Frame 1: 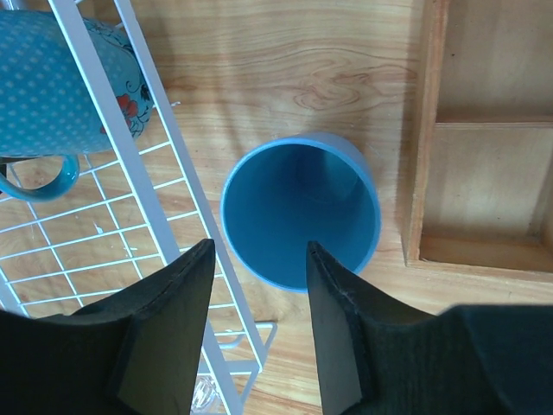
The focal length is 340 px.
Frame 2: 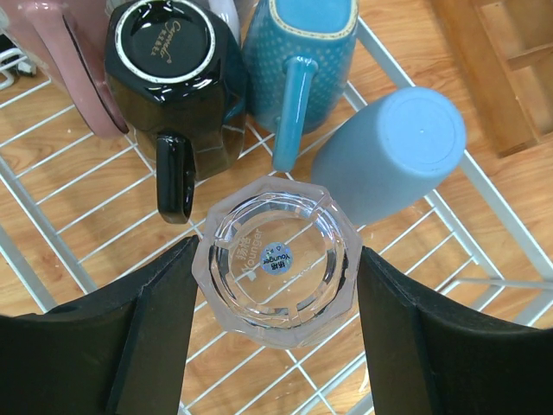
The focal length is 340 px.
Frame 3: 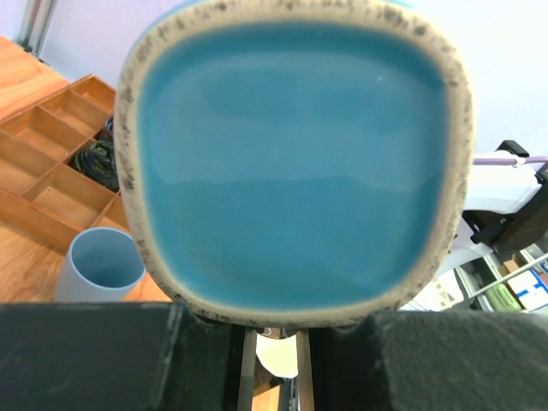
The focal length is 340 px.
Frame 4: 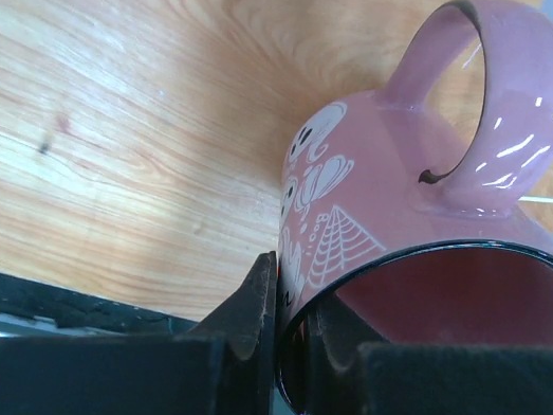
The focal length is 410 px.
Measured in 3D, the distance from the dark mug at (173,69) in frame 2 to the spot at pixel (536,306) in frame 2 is 26.3 cm.
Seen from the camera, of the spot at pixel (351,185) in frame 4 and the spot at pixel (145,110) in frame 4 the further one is the spot at pixel (145,110) in frame 4.
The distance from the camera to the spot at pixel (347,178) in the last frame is 11.8 cm.
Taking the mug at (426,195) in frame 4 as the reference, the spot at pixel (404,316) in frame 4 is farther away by 4.1 cm.
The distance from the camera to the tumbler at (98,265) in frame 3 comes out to 39.0 cm.
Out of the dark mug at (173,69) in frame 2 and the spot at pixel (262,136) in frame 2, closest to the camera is the dark mug at (173,69) in frame 2.
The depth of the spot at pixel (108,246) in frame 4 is 22.3 cm.
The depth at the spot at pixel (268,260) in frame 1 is 18.6 cm.
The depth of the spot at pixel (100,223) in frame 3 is 49.1 cm.
